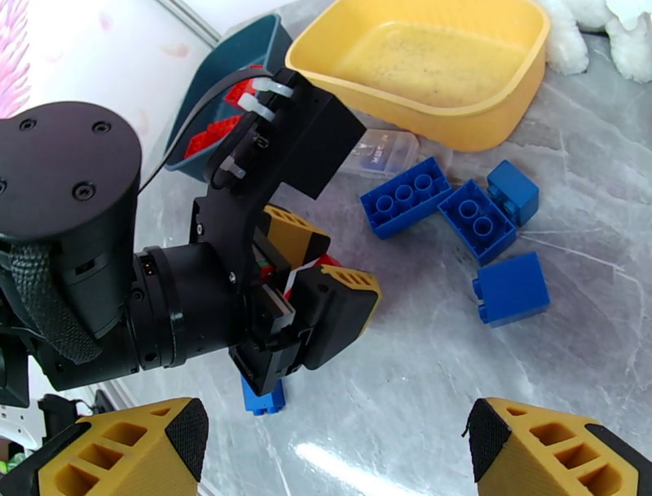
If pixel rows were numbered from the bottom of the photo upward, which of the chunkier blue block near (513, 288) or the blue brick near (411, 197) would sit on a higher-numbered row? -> the blue brick
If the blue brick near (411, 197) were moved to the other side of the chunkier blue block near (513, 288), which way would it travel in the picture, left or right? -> right
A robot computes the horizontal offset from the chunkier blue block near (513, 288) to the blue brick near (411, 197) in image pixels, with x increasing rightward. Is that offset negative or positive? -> negative
